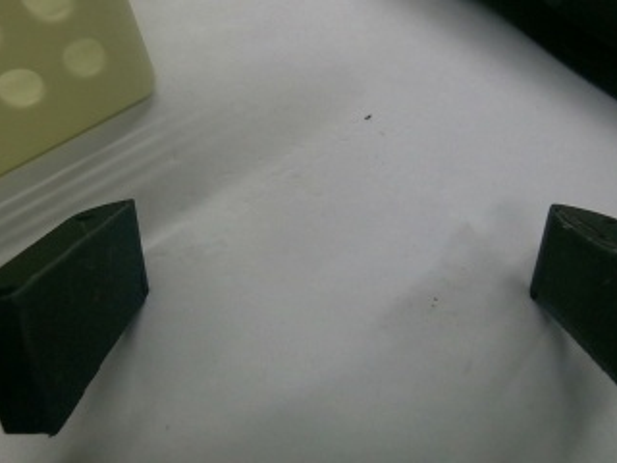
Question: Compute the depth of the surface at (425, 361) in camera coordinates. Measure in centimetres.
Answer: 9.0 centimetres

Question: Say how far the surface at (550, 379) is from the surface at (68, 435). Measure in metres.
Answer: 0.101 metres

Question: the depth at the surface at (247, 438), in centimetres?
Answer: 8.4 centimetres

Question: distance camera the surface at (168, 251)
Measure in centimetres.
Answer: 10.1 centimetres

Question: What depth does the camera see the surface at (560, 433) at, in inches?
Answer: 3.3 inches

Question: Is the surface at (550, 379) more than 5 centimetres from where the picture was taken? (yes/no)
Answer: yes

